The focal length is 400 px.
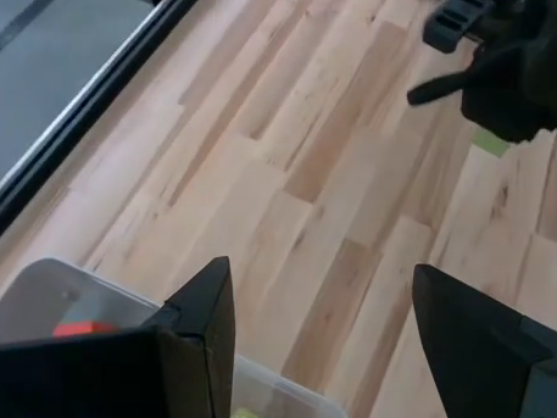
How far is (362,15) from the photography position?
53.8cm

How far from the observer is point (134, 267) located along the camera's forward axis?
0.41 m

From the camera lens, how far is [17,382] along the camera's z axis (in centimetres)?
4.1

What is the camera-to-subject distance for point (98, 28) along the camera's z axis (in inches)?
69.84

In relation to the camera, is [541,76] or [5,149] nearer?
[541,76]

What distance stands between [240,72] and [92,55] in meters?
1.48

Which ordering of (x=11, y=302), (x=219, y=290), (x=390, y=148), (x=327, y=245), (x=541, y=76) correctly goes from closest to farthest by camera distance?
(x=219, y=290)
(x=541, y=76)
(x=11, y=302)
(x=327, y=245)
(x=390, y=148)

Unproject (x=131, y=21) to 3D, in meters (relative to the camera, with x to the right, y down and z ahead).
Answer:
(-0.633, -0.812, 1.782)

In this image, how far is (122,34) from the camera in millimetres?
1746

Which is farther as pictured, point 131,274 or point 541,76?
point 131,274

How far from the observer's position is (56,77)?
166.9 cm

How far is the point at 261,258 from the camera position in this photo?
1.331 feet

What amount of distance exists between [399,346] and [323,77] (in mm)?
330

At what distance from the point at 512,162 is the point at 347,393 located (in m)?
0.31

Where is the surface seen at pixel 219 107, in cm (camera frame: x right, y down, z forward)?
(-6.9, -12.1, 48.6)

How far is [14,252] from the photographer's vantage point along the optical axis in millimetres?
426

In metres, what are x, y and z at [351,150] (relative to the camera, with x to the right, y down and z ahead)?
(0.085, -0.067, 0.450)

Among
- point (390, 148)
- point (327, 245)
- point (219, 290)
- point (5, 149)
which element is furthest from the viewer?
point (5, 149)

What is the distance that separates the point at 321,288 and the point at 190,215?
15.8cm

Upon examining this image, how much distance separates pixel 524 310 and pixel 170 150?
1.359ft

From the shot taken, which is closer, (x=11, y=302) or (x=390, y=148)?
(x=11, y=302)

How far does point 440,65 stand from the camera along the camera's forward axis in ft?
1.62

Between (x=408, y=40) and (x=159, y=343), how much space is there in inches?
22.13
